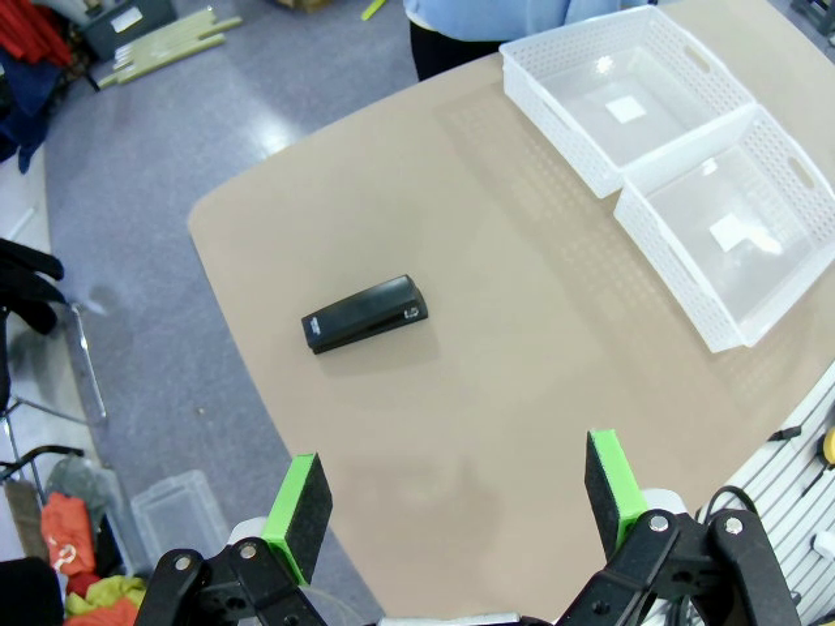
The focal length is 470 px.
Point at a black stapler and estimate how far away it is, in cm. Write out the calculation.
Position in the image: (389, 305)
Edges: (305, 332), (420, 295)
Size in pixels = √((420 − 305)² + (332 − 295)²) = 121 px
Actual size ≈ 11.4 cm
Distance = focal length × actual size ÷ size in pixels = 470 × 11.4 ÷ 121 = 44.3 cm
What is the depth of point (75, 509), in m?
1.052
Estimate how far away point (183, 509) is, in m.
1.276
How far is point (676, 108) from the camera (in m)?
0.543
